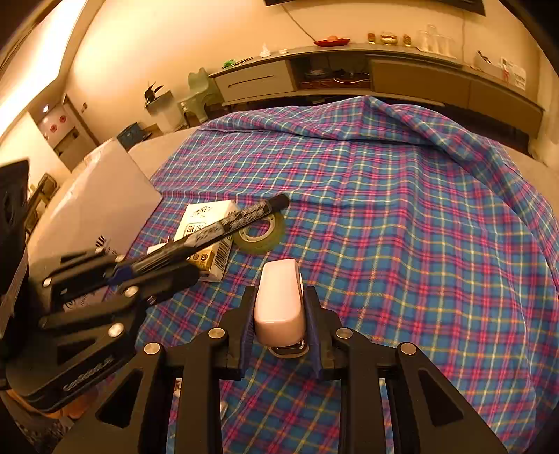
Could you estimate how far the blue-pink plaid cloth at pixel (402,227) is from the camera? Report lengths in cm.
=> Looks like 14.2 cm.
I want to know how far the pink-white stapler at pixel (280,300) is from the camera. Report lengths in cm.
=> Maybe 10.1 cm.
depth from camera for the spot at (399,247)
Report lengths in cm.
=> The spot at (399,247) sits about 13.5 cm away.
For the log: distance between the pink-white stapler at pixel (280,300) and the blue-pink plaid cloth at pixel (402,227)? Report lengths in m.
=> Roughly 0.107 m.
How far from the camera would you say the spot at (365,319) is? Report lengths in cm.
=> The camera is 12.0 cm from the spot at (365,319).
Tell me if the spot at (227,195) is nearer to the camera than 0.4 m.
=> yes
